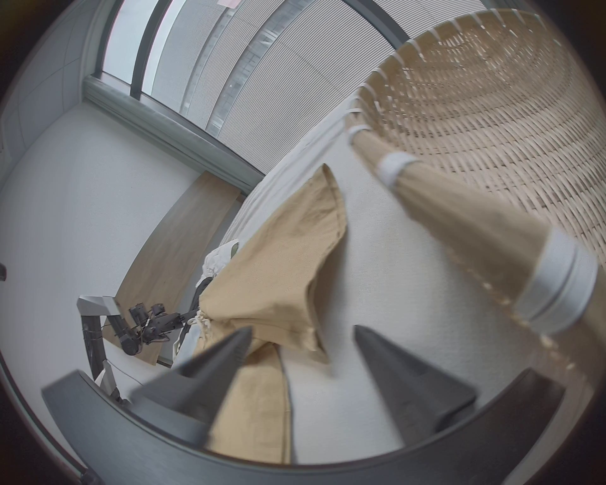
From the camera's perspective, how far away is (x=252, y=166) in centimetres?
127.7

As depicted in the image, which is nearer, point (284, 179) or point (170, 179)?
point (284, 179)

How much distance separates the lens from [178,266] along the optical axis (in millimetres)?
924

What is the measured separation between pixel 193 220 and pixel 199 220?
46 millimetres

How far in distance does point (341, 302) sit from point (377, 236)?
57mm

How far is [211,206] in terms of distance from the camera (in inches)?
47.88

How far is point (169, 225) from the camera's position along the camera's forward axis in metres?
0.965

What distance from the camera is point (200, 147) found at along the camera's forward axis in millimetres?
1051

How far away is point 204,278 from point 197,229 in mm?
656

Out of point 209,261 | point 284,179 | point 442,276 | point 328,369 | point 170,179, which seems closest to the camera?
point 442,276

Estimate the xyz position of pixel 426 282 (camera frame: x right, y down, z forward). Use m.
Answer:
(0.067, 0.021, 0.074)

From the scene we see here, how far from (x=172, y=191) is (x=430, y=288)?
160.2cm

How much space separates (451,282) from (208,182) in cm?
159.7

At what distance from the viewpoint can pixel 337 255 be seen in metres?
0.147

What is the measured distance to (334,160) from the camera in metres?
0.279

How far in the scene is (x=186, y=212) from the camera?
1072 millimetres

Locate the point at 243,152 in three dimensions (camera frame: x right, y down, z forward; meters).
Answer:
(-0.498, -0.765, 1.231)

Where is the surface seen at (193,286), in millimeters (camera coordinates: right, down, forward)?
(-737, 292, 969)

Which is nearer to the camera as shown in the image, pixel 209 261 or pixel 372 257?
pixel 372 257

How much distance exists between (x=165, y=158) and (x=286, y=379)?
1.825 metres

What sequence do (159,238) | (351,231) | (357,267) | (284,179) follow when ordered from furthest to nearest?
(159,238) → (284,179) → (351,231) → (357,267)

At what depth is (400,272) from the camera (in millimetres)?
91

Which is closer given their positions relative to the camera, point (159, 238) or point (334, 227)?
point (334, 227)
